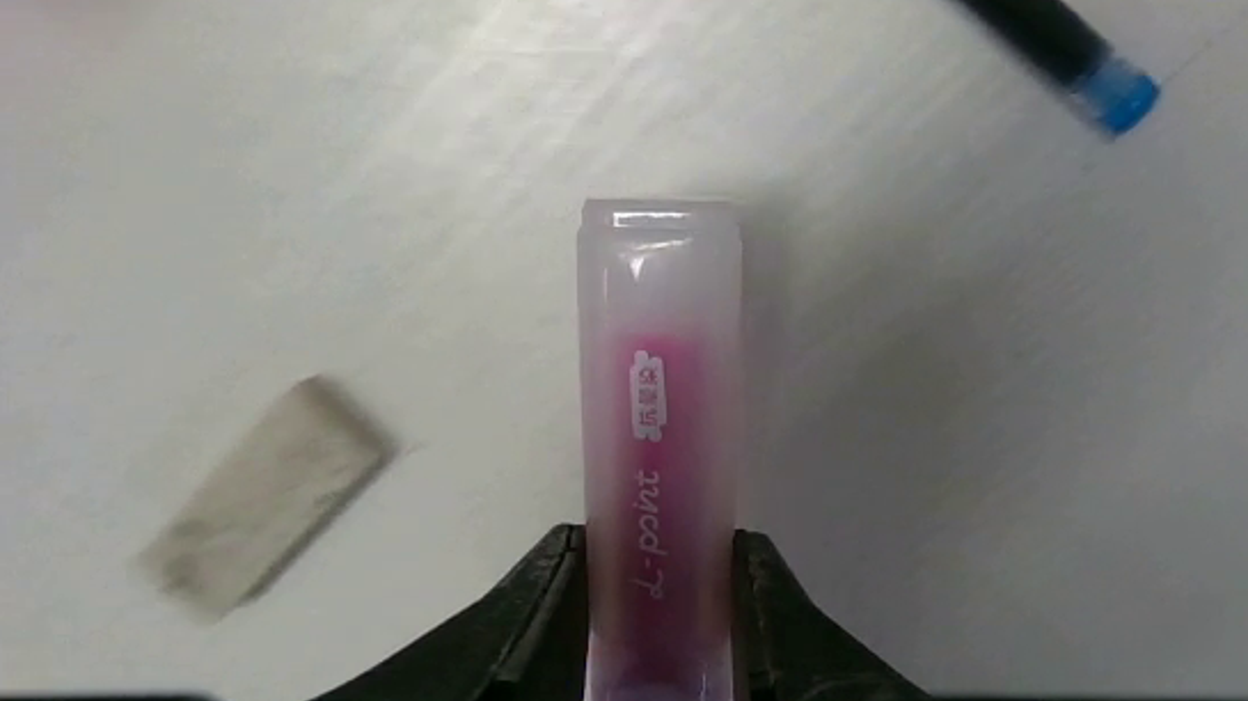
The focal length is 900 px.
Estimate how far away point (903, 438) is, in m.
0.171
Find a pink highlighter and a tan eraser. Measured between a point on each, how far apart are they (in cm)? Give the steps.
Pink highlighter: at (658, 260), depth ≈ 12.6 cm
Tan eraser: at (303, 463), depth ≈ 17.1 cm
Difference across the image ≈ 7.6 cm
Depth difference = 17.1 - 12.6 = 4.5 cm
Distance = √(difference across the image² + depth difference²) = √(7.6² + 4.5²) = 8.8 cm
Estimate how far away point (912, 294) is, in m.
0.161
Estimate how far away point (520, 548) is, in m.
0.184
